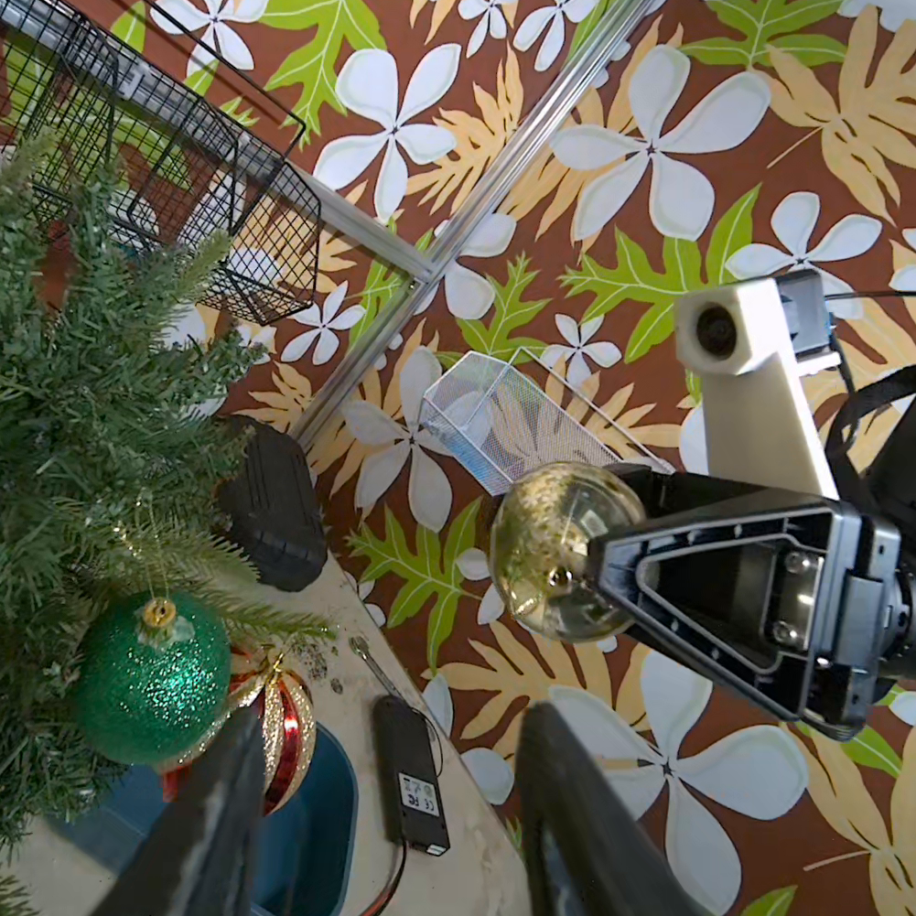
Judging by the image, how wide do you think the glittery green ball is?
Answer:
5.1 centimeters
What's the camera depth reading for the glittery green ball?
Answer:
21.4 centimeters
